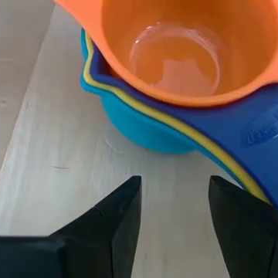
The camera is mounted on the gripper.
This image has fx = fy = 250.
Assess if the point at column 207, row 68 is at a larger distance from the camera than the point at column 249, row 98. yes
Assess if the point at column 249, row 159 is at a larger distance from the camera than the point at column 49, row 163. no
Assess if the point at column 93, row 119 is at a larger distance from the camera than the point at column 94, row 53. yes
